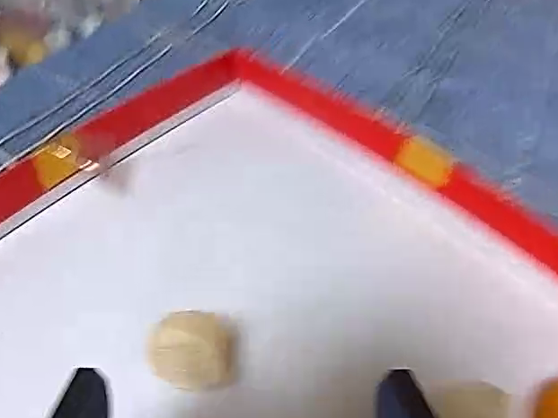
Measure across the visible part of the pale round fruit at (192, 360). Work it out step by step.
Real size ≈ 2.9 cm
Endpoints: (192, 310), (192, 392)
Apparent size = 392 - 310 = 82 px
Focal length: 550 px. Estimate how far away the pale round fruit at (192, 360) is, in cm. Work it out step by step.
Distance = focal length * real size / apparent size = 550 * 2.9 / 82 = 19.5 cm
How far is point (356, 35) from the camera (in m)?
0.368
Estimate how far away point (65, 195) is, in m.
0.256
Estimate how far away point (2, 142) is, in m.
0.274
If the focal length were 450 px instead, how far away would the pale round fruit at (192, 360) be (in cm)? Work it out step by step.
Distance = focal length * real size / apparent size = 450 * 2.9 / 82 = 15.9 cm
